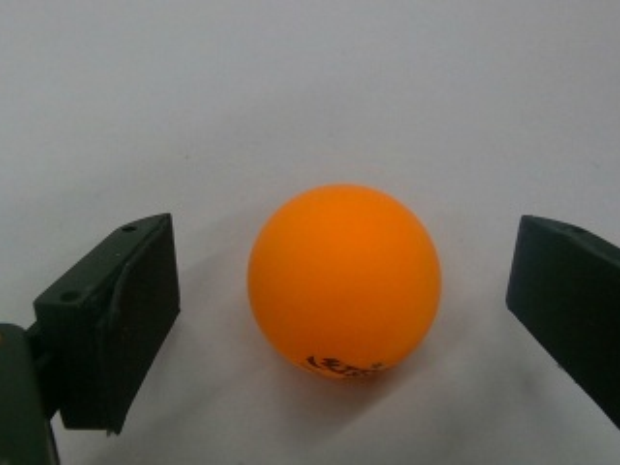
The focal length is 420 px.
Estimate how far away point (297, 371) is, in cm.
10.1
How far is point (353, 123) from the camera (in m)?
0.143
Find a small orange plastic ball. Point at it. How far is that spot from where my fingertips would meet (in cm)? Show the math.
Where the fingertips would meet: at (338, 240), depth ≈ 11.2 cm
Small orange plastic ball: at (345, 279), depth ≈ 7.6 cm
Forward = object depth - fingertip depth = 7.6 - 11.2 = -3.6 cm
Right of the fingertips ≈ -0.2 cm
Down from the fingertips ≈ 0.7 cm
Distance = √(forward² + right² + down²) = √((-3.6)² + (-0.2)² + 0.7²) = 3.7 cm
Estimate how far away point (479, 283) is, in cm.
11.6
